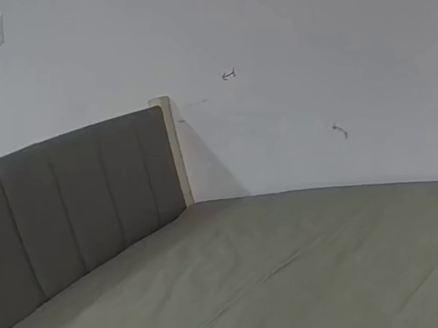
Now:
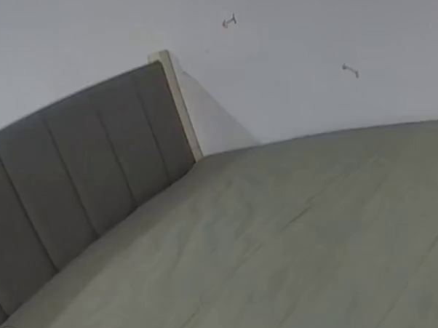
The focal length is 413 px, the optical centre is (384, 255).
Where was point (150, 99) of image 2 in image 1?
[147, 142]
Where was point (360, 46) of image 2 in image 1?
[350, 107]
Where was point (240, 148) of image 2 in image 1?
[230, 198]
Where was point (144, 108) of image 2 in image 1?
[141, 150]
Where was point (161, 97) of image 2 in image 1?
[158, 141]
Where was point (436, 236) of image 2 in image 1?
[409, 293]
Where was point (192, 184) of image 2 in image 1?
[182, 229]
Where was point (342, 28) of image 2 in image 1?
[334, 88]
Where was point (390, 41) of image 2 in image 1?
[378, 104]
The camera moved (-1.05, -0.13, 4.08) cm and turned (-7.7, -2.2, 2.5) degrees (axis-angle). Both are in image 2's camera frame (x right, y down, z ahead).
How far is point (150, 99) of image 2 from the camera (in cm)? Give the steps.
In image 1: (147, 142)
Lens distortion: too large to triangulate
Estimated depth ≈ 104.5 cm
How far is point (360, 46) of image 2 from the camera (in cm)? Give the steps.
In image 1: (350, 107)
Lens distortion: too large to triangulate
Estimated depth ≈ 100.9 cm
